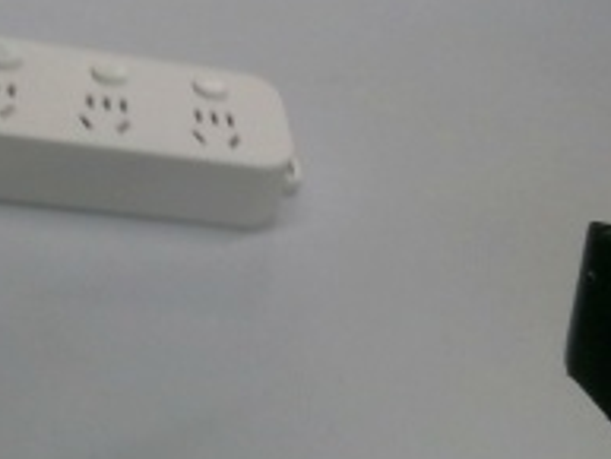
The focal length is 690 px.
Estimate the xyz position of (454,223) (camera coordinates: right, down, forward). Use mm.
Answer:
(64, -3, 317)

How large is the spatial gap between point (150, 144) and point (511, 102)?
0.26 meters

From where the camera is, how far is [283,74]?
374mm

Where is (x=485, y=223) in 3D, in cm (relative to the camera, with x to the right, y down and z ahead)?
(7.9, -0.3, 32.5)

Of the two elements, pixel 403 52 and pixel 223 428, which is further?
pixel 403 52

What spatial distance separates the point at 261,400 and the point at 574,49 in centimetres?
41.9

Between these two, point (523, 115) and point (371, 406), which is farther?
point (523, 115)

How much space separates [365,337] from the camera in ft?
0.81

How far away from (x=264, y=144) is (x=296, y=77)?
0.12 m

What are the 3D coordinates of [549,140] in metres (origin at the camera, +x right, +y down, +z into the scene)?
(0.133, -0.050, 0.405)

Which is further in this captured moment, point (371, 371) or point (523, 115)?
point (523, 115)

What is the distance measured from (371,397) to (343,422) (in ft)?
0.05

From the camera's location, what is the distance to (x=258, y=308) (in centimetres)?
24.2

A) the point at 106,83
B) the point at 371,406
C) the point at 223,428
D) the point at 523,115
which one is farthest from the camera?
the point at 523,115

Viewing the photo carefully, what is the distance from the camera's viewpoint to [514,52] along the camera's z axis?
0.49 m

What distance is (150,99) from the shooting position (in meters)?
0.26

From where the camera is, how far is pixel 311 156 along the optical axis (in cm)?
32.3

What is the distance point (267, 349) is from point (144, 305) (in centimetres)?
4.4

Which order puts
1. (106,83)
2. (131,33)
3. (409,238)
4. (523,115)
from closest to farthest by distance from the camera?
(106,83)
(409,238)
(131,33)
(523,115)

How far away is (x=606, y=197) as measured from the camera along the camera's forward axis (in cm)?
37.3

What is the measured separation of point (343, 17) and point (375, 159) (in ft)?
0.52

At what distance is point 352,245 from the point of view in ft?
0.93

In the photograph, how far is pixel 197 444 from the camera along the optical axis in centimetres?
19.5
